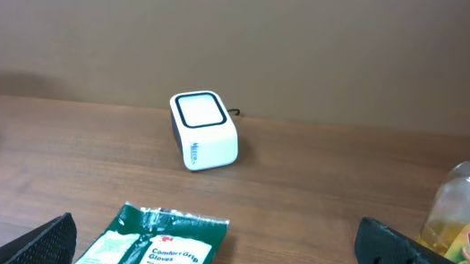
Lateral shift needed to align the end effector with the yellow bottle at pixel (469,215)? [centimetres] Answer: right: 19.9 centimetres
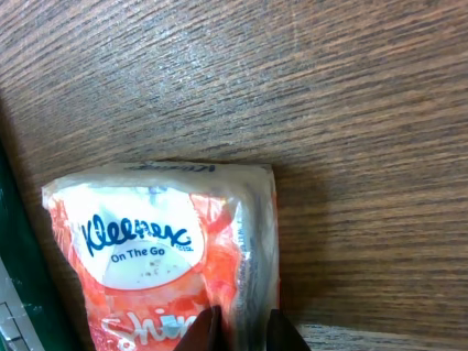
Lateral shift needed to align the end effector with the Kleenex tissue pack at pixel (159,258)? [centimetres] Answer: left: 2.0 centimetres
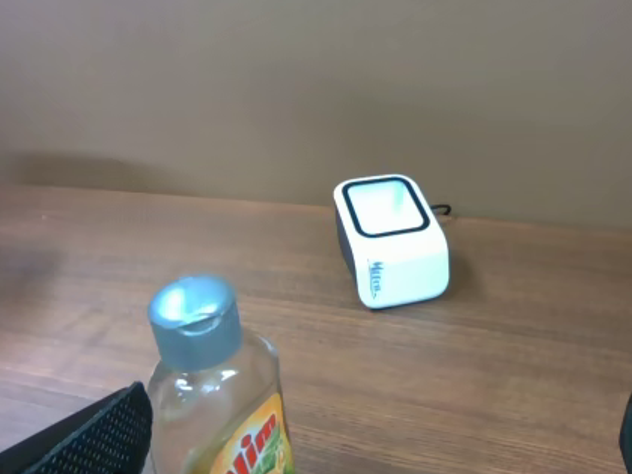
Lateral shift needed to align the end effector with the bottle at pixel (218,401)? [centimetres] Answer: left: 6.5 centimetres
